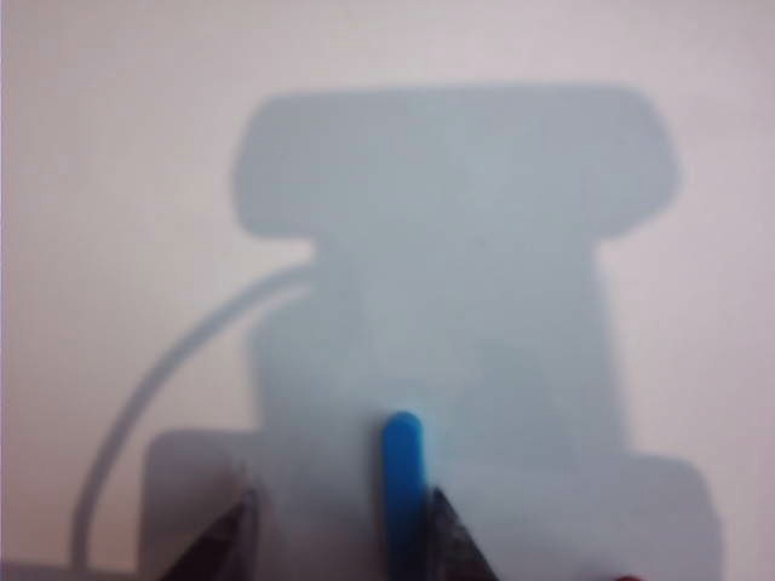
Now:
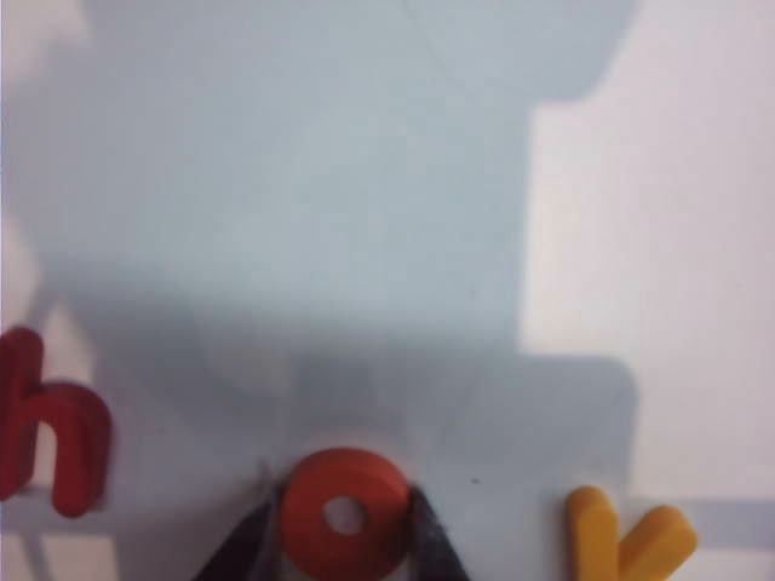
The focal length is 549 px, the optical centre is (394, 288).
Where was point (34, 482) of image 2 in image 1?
out of view
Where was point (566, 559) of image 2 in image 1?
out of view
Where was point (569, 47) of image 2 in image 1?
out of view
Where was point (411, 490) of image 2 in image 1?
on the gripper
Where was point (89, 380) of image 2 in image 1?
out of view
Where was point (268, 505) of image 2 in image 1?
on the gripper
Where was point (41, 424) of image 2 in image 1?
out of view
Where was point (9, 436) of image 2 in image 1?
out of view
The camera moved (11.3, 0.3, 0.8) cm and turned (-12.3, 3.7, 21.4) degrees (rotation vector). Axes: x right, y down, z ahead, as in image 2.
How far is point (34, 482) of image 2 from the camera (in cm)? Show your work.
Match in image 1: out of view, so can't triangulate
Estimated depth ≈ 10.3 cm
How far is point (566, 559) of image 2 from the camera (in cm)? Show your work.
Match in image 1: out of view, so can't triangulate
Estimated depth ≈ 10.4 cm
